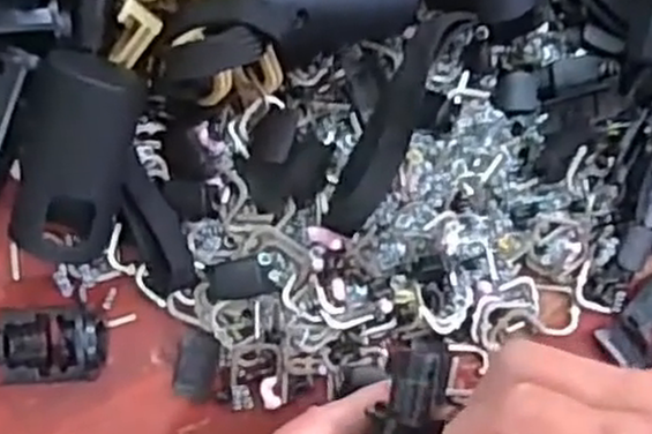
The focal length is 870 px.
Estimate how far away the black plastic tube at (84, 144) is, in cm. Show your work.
Endpoints: (94, 56), (48, 263)
True size ≈ 6.9 cm
Apparent size = √((94 − 48)² + (263 − 56)²) = 212 px
Depth = focal length × true size ÷ apparent size = 870 × 6.9 ÷ 212 = 28.3 cm
